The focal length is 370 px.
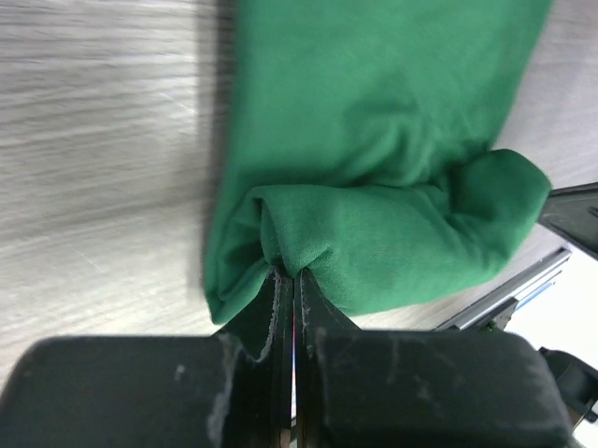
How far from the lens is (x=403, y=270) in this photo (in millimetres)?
175

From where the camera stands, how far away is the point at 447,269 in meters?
0.20

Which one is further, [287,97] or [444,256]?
[444,256]

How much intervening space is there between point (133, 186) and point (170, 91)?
3.8 centimetres

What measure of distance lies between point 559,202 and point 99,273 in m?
0.27

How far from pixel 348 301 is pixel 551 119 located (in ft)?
1.02

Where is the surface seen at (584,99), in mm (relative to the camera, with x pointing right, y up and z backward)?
(287, 128, -366)

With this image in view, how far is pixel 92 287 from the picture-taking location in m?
0.15

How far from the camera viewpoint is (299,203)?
146mm

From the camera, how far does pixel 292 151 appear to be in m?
0.17

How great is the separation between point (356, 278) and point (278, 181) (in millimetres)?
56

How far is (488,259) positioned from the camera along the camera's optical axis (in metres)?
0.22

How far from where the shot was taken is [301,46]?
14.5 cm

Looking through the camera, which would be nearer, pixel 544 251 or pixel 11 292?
pixel 11 292

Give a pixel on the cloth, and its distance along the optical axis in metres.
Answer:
(374, 216), 0.170 metres

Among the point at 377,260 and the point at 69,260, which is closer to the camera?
the point at 69,260

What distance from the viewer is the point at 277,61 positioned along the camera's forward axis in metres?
0.14

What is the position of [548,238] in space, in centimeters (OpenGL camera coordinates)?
(37.2, -1.9, -54.5)
